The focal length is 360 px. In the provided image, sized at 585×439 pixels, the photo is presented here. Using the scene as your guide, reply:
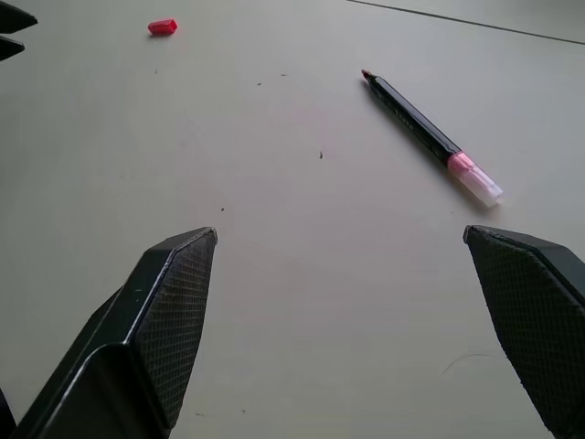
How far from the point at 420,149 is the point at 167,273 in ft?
0.613

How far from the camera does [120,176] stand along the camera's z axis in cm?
25.4

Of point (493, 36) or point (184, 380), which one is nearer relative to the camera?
point (184, 380)

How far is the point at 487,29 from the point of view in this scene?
0.863 feet

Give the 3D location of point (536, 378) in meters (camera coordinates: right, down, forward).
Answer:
(0.049, 0.032, 0.071)

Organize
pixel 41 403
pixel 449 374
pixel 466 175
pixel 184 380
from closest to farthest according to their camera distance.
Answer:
pixel 41 403 < pixel 184 380 < pixel 449 374 < pixel 466 175

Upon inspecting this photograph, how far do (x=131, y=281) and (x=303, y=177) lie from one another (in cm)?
16.0

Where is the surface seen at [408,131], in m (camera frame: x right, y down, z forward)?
(0.076, -0.055, 0.226)

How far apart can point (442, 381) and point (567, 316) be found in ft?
0.264

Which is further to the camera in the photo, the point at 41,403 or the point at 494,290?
the point at 494,290

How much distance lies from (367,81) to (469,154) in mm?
90

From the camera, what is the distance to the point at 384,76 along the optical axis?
0.855 feet

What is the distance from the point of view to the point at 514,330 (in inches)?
3.11

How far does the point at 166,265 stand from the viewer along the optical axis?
72 mm

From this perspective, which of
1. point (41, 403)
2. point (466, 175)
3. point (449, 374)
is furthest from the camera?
point (466, 175)

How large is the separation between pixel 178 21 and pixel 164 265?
35.7cm

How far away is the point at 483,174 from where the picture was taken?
0.190 meters

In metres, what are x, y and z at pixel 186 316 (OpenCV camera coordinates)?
(-0.021, 0.021, 0.076)

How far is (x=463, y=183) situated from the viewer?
0.200 m

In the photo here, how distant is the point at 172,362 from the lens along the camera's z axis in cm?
6.8

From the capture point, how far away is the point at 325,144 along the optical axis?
0.232 m

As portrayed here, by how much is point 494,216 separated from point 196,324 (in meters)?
0.168

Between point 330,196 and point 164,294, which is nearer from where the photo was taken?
point 164,294
